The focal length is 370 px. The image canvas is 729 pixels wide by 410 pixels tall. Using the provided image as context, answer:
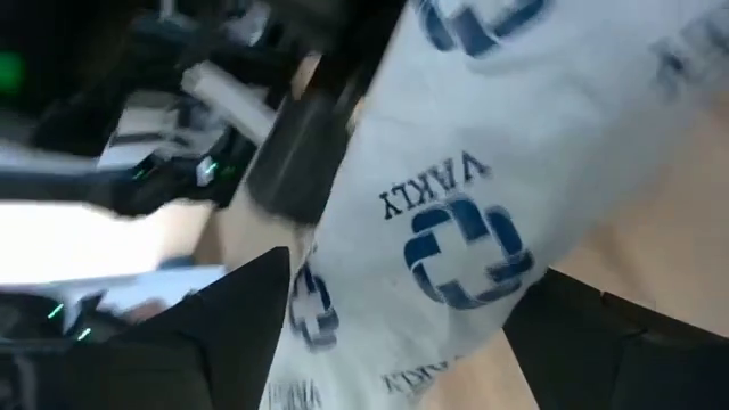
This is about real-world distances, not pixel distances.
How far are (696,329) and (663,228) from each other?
8.7 centimetres

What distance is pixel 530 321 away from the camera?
0.280 ft

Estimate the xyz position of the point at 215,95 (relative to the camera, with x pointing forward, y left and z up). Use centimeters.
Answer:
(34.9, 13.9, 10.4)

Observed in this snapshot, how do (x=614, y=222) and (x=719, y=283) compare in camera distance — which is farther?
(x=614, y=222)

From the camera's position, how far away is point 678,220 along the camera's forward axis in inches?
4.97

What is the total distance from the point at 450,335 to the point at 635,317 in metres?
0.037

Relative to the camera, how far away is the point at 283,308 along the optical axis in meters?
0.096

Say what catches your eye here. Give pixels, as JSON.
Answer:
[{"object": "packet", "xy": [457, 228]}]

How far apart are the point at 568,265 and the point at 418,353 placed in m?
0.102

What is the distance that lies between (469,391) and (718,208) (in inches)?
5.20

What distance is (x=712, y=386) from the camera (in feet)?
0.155

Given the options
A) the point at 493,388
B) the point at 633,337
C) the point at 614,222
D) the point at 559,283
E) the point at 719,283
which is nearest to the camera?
the point at 633,337

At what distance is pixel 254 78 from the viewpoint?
370 mm

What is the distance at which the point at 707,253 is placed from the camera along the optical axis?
0.392 ft

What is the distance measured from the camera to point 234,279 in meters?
0.080

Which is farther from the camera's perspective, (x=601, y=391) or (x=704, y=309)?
(x=704, y=309)

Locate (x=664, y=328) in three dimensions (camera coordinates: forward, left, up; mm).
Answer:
(61, -50, -20)

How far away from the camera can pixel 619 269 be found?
0.463 ft
